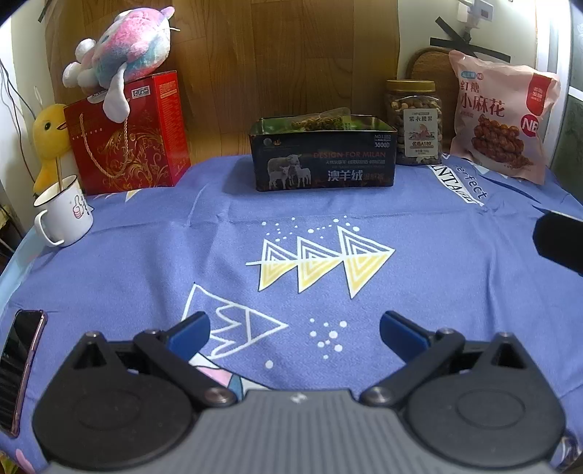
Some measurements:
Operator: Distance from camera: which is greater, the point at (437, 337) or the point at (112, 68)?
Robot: point at (112, 68)
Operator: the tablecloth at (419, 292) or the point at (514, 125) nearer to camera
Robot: tablecloth at (419, 292)
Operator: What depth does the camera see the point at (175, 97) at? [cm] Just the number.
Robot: 38.2
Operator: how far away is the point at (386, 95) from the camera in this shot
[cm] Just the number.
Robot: 41.5
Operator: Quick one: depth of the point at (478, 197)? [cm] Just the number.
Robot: 34.3
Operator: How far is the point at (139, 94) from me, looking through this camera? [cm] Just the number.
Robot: 31.0
